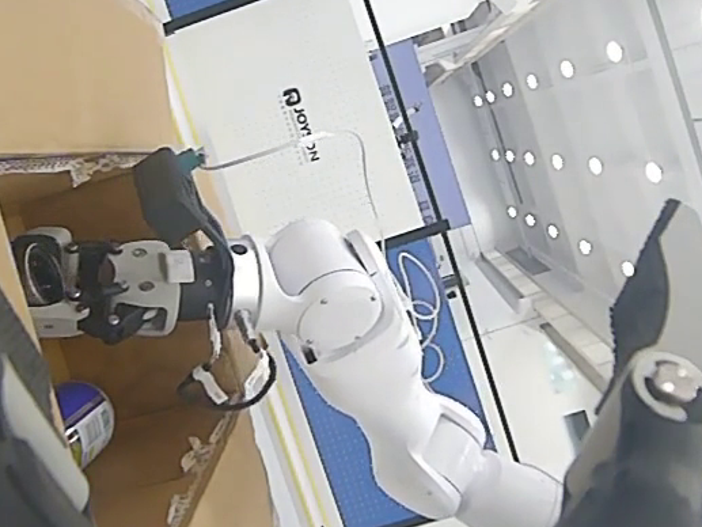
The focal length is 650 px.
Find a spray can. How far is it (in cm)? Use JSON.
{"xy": [88, 417], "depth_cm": 46.5}
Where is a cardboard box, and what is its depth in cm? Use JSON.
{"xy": [65, 53], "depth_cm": 36.8}
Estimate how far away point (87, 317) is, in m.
0.455
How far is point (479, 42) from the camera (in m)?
6.860
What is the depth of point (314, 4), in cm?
319.0
